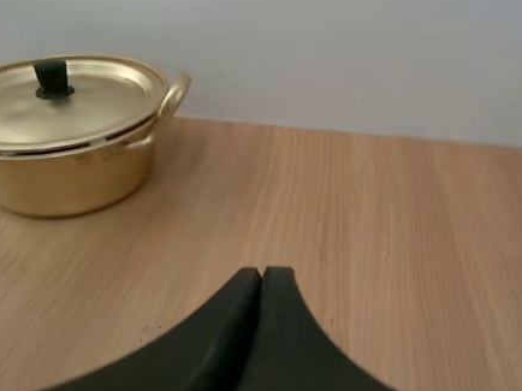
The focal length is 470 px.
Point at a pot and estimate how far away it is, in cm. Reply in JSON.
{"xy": [57, 131], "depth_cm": 32.2}
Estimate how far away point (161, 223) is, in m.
0.358
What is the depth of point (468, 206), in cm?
40.4
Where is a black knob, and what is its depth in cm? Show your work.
Pixel: (52, 70)
Endpoints: (51, 59), (55, 97)
Size in the image = √((55 − 51)² + (97 − 59)²) = 38 px
Physical size ≈ 2.9 cm
Distance from the camera = focal length × physical size / size in the image = 470 × 2.9 / 38 = 35.9 cm
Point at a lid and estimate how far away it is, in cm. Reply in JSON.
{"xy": [52, 104], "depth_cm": 34.9}
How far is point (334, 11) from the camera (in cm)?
43.6
